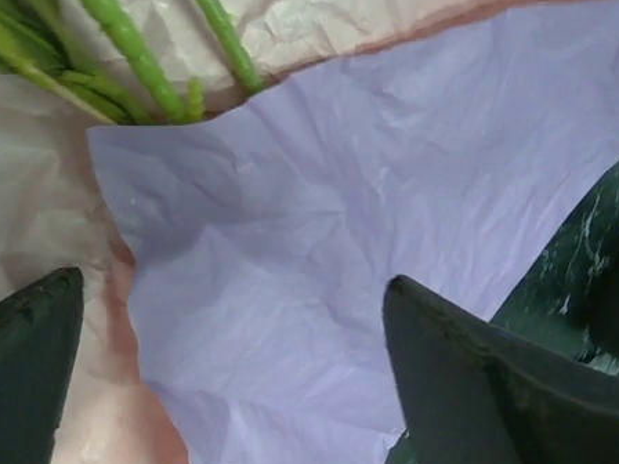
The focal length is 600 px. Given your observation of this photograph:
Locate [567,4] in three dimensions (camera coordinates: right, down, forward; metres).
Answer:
(0.091, -0.082, 0.222)

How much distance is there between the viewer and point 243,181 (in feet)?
0.545

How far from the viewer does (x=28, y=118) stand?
12.6 cm

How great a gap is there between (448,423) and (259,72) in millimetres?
98

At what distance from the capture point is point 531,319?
1.265 ft

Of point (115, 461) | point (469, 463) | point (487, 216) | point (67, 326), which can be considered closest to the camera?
point (469, 463)

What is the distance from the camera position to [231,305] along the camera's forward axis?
0.186m

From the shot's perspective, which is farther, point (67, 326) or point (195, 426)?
point (195, 426)

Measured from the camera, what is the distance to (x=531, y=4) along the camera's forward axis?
219mm

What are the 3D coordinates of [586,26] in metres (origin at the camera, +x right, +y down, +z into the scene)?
(0.101, -0.076, 0.230)

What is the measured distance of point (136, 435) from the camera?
0.662ft

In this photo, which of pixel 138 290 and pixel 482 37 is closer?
pixel 138 290

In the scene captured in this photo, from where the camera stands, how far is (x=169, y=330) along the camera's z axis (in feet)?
0.582

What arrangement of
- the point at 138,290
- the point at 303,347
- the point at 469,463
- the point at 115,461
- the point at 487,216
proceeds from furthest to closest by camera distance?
the point at 487,216 > the point at 303,347 > the point at 115,461 > the point at 138,290 > the point at 469,463

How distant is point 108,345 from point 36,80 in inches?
3.55

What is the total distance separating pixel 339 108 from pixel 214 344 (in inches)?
3.30

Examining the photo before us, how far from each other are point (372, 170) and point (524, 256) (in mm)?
137

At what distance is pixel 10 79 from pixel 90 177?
3.3cm

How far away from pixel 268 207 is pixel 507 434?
0.106m

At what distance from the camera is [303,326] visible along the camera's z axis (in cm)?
21.6

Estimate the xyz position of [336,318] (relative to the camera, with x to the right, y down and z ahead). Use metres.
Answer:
(0.009, 0.032, 0.225)

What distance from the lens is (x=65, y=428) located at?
7.12 inches

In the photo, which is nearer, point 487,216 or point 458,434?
point 458,434
